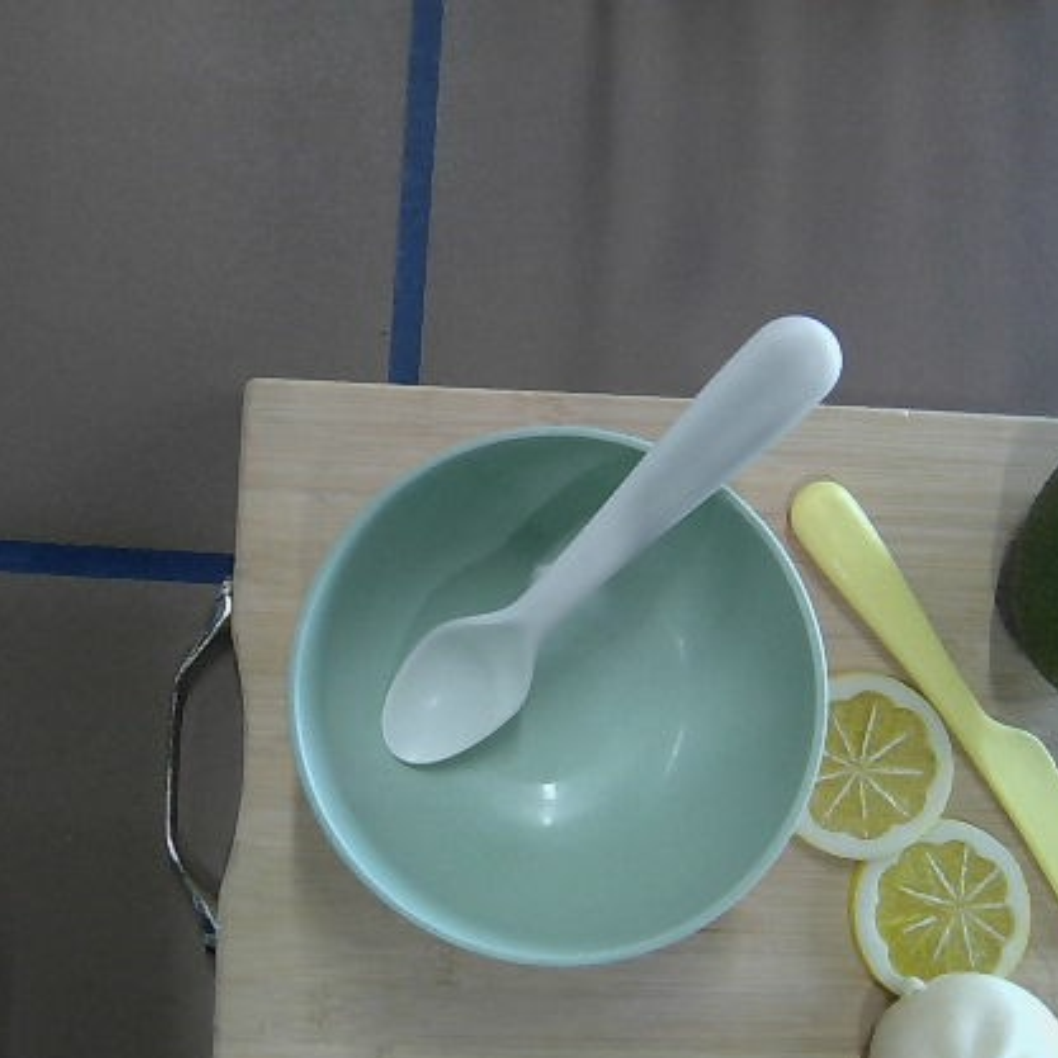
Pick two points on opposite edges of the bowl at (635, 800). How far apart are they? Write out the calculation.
Physical size ≈ 13.4 cm
Edge pixels: (558, 430), (558, 965)
Apparent size = 965 − 430 = 535 px
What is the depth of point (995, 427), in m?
0.378
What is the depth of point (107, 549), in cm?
37.6
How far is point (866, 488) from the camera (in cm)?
37.5
